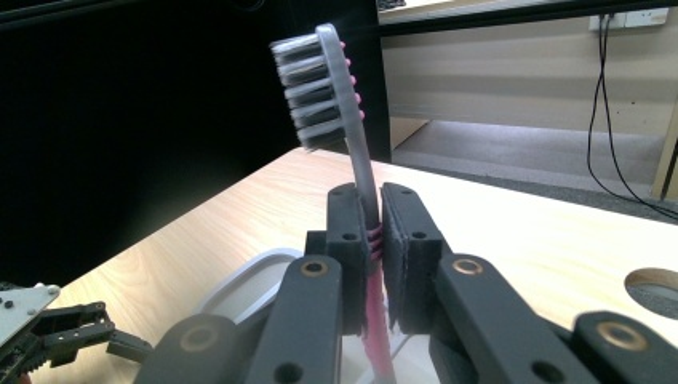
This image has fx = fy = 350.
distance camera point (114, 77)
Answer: The depth is 989 mm.
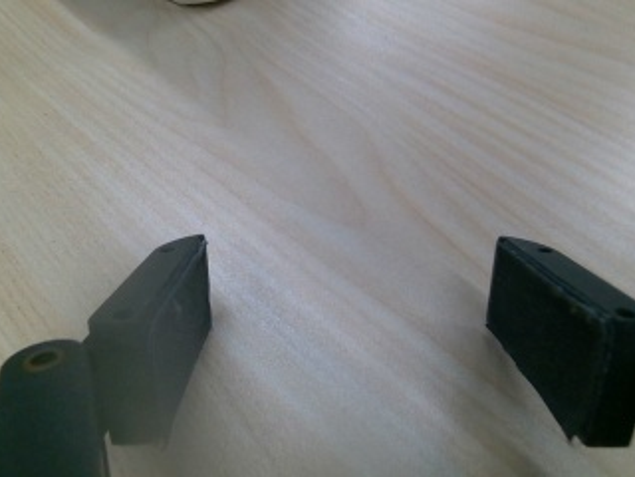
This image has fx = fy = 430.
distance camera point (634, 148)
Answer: The depth is 141 mm.
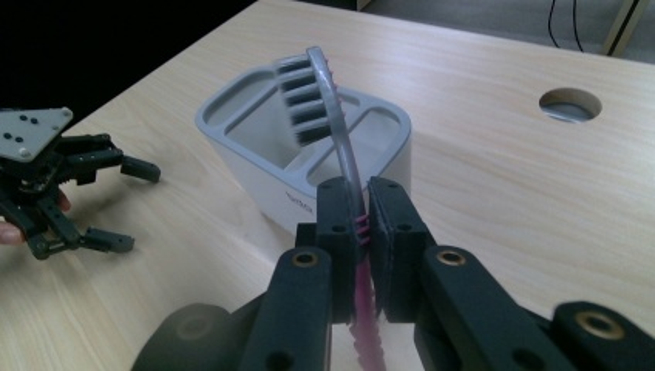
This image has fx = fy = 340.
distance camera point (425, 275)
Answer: The depth is 70 mm.
